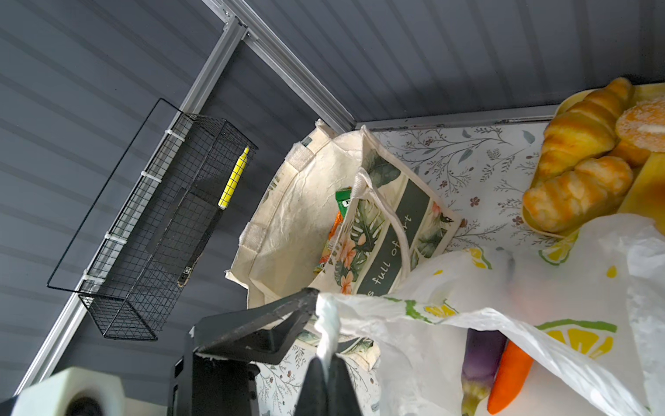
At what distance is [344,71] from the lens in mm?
681

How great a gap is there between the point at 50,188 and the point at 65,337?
9.77 inches

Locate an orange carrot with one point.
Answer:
[510,376]

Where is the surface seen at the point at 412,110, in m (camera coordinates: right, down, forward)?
(0.188, -0.215, 0.693)

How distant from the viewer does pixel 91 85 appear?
50.6 centimetres

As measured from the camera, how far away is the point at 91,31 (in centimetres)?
49.5

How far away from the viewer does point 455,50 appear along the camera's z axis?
0.49 meters

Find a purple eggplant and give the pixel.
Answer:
[480,369]

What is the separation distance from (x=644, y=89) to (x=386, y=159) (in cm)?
34.9

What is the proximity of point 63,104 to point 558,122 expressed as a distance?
772 mm

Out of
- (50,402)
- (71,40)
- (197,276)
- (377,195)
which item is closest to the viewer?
(50,402)

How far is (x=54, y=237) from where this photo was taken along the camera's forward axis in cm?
50.3

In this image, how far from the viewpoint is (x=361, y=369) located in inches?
19.80

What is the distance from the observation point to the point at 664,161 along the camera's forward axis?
1.045ft

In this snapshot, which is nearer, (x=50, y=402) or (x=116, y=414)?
(x=50, y=402)

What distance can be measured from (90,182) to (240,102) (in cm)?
32.5

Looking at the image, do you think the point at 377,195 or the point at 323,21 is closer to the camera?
the point at 377,195

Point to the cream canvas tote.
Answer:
(288, 223)

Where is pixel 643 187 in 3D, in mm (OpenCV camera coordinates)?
(338, -21, 323)

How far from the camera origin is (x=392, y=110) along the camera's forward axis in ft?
2.39
